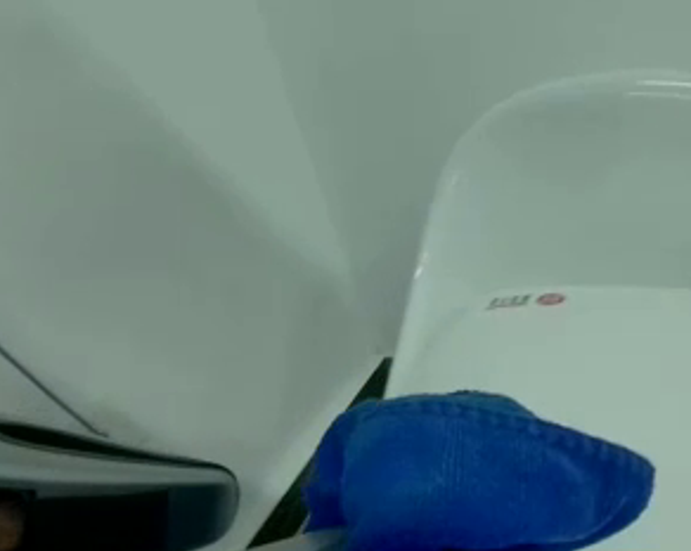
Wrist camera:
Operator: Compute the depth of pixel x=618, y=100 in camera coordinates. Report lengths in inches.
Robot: Approximately 9.8 inches.
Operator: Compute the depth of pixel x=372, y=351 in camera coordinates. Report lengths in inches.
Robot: Approximately 36.8 inches.
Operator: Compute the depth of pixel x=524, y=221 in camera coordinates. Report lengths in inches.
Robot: Approximately 11.7 inches.
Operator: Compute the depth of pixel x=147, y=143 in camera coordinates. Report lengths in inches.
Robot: Approximately 20.0 inches.
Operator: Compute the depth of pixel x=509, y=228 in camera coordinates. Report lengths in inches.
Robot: Approximately 11.9 inches.
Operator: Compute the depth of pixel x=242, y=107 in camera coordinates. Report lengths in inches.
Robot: Approximately 25.3 inches.
